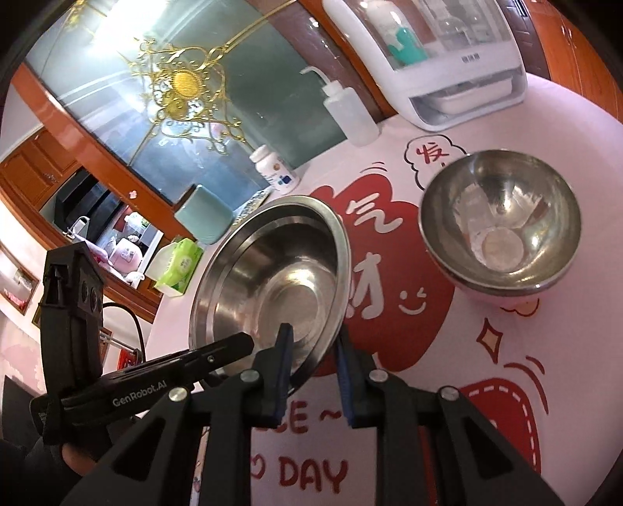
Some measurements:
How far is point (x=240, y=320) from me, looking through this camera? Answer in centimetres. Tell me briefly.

Relative to the camera, point (x=240, y=320) sits at a depth of 19.9 centimetres.

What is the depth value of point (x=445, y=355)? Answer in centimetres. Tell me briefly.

The z-distance from the camera to point (x=445, y=355) is 14.7 centimetres.

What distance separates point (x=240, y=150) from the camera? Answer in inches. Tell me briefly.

Relative to the camera, point (x=240, y=150) sits at a depth of 19.8 inches.

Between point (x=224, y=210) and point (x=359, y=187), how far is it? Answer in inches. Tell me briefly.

Point (x=224, y=210) lies at a distance from point (x=359, y=187) of about 13.8 inches.

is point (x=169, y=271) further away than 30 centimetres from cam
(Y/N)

Y

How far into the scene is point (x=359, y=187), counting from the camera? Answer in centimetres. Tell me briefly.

Point (x=359, y=187) appears at a camera distance of 32.2 centimetres.

